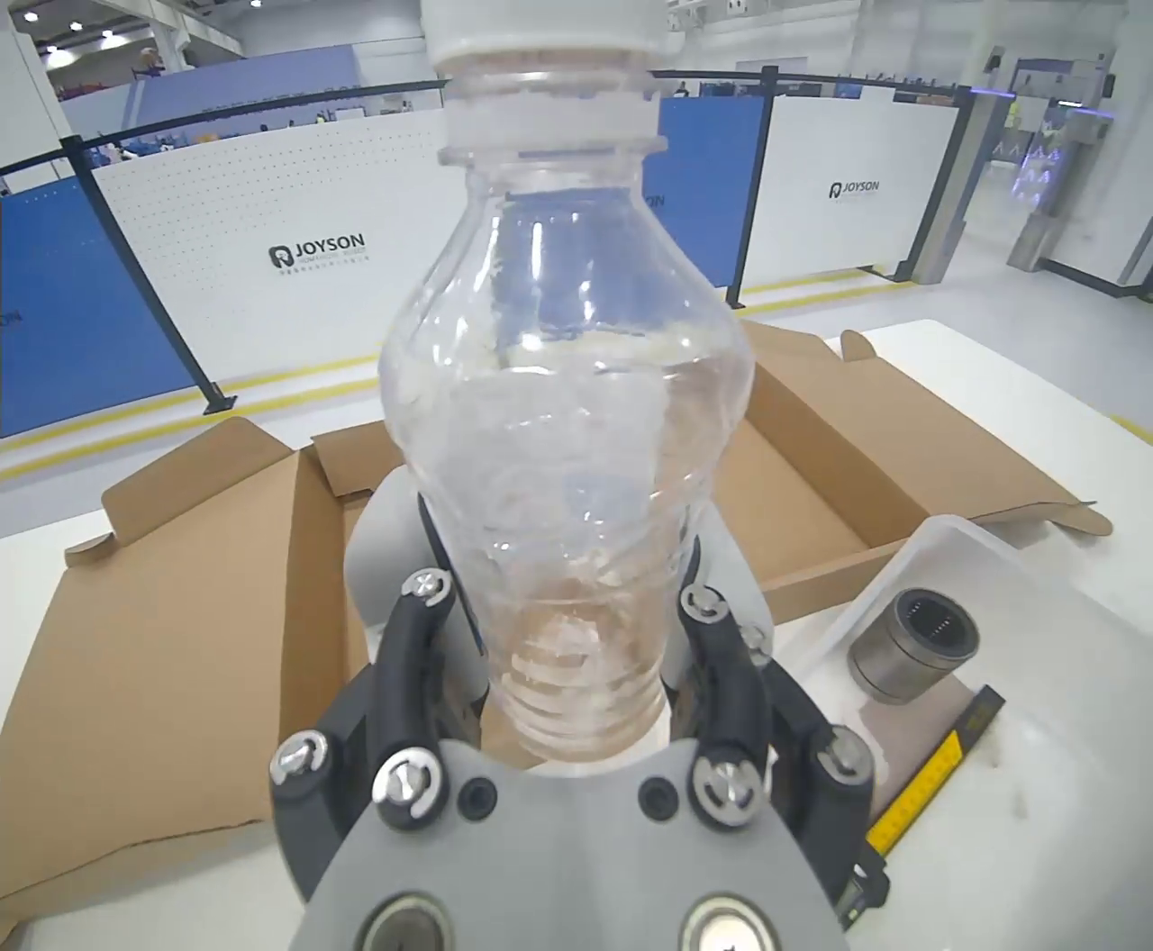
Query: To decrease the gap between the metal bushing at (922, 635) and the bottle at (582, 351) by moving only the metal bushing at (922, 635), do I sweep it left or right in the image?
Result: left
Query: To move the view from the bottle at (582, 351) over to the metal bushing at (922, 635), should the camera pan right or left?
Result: right
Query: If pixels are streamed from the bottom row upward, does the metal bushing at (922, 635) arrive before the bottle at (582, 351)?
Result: yes
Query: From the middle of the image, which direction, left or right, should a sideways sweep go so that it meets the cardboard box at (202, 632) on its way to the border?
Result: left
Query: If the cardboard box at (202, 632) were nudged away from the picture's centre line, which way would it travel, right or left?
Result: left
